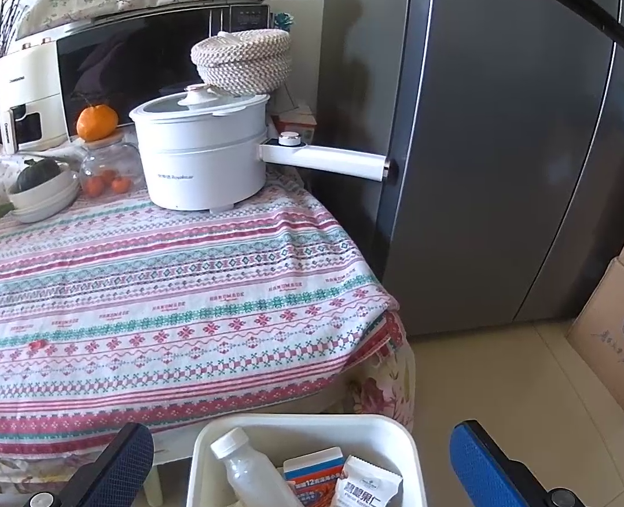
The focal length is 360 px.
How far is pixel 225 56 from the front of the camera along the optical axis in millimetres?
490

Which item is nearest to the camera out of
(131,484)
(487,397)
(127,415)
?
(131,484)

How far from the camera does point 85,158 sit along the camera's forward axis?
601 millimetres

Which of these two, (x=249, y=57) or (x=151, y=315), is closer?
(x=151, y=315)

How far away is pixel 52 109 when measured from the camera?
0.655 metres

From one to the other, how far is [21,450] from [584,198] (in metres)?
1.033

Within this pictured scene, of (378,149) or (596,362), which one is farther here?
(596,362)

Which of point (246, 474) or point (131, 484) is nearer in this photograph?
point (131, 484)

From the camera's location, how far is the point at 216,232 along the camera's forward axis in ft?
1.741

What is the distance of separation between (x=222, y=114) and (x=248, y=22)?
0.305 meters

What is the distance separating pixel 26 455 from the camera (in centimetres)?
23.6

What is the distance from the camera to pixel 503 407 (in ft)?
2.083

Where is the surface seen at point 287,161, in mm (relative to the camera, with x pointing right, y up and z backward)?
(-38, 149, -560)

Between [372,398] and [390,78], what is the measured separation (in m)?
0.497

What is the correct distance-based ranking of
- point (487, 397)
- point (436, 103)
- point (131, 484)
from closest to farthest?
point (131, 484), point (436, 103), point (487, 397)

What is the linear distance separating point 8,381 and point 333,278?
419 millimetres

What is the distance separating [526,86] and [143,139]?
0.608 meters

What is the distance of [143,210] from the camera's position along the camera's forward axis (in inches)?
23.17

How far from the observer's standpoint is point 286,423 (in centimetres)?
33.2

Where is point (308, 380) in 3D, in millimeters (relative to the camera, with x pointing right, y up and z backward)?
(-3, -124, -334)

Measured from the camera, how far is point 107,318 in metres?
0.371

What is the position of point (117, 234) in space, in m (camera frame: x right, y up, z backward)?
(-0.318, 0.044, -0.527)

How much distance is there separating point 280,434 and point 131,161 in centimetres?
57.6
